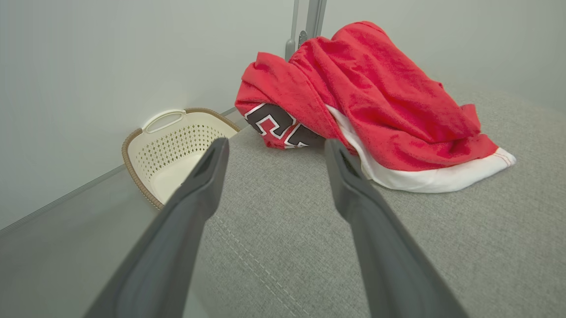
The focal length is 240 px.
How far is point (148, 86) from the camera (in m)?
0.549
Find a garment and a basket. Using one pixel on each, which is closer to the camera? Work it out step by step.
Garment: pixel (353, 93), depth ≈ 20.6 cm
Basket: pixel (163, 149), depth ≈ 64.9 cm
Depths: 20.6 < 64.9
Closer to the camera: garment
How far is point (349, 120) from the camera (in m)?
0.211
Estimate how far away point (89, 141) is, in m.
0.504
